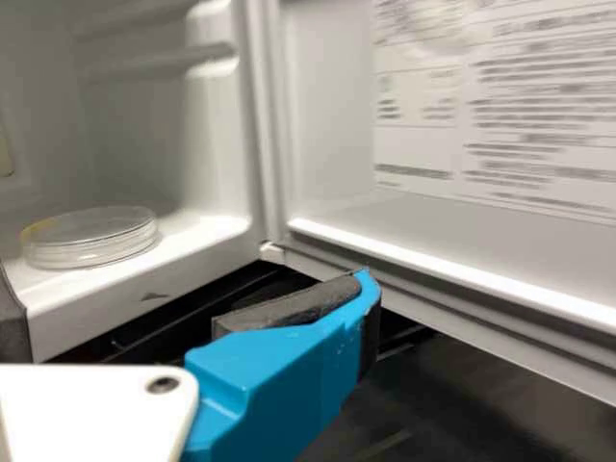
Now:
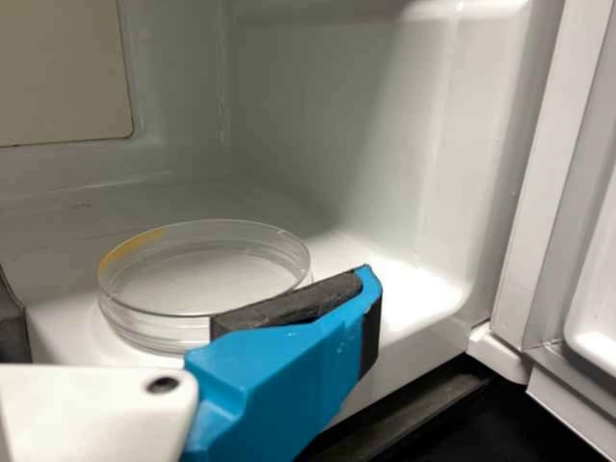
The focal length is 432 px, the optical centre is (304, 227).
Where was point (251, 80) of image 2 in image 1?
[104, 121]
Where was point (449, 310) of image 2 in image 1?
[240, 231]
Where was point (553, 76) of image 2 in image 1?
[255, 101]
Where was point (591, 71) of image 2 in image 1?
[266, 97]
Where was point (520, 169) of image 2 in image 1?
[256, 149]
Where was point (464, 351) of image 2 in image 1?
[258, 258]
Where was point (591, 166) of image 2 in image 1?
[276, 140]
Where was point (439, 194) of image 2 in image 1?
[224, 170]
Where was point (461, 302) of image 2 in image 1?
[247, 227]
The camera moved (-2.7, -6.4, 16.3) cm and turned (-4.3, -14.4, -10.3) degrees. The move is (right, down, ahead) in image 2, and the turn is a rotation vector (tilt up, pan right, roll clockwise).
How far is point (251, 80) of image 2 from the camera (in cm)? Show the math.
In image 1: (104, 121)
Lens distortion: small
Corrected for the turn = (104, 121) rotated by (4.3, 14.4, 10.3) degrees = (244, 72)
Disparity in y = 72 - 80 = -8 px, too small to triangulate
Estimated depth ≈ 34.0 cm
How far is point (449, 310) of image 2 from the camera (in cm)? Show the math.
In image 1: (240, 231)
Lens distortion: small
Corrected for the turn = (240, 231) rotated by (4.3, 14.4, 10.3) degrees = (352, 197)
Disparity in y = 197 - 310 = -113 px
Pixels from centre = 197 - 227 = -30 px
Depth = (focal length · move down - pixels from centre · move ahead) / disparity = (432 · (-6.4) - (-30) · 16.3) / (-113) = (-2764.8 - (-489)) / (-113) = -2275.8 / (-113) = 20.1 cm
